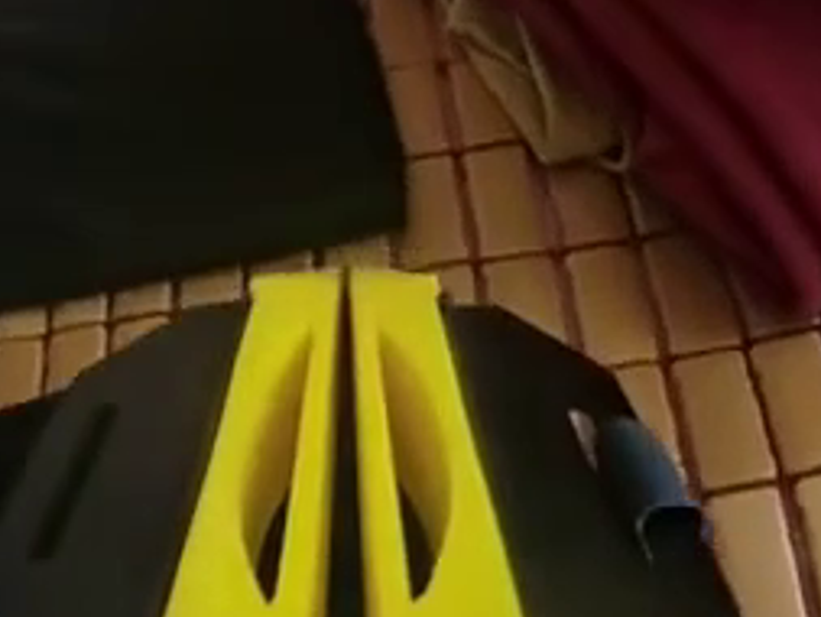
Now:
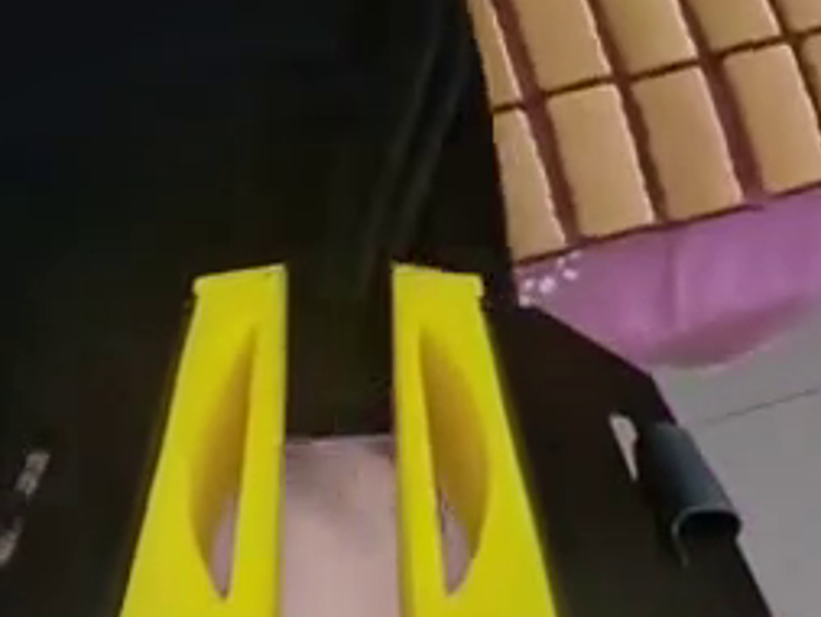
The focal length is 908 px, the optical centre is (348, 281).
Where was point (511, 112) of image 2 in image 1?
out of view
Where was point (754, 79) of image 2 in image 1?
out of view
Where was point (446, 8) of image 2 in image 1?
out of view
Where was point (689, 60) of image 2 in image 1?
out of view
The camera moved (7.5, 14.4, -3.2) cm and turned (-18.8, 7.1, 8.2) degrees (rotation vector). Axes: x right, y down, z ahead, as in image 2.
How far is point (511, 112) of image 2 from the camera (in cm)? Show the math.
Match in image 1: out of view, so can't triangulate
Depth ≈ 27.2 cm
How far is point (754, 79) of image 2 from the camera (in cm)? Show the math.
Match in image 1: out of view, so can't triangulate
Depth ≈ 26.0 cm
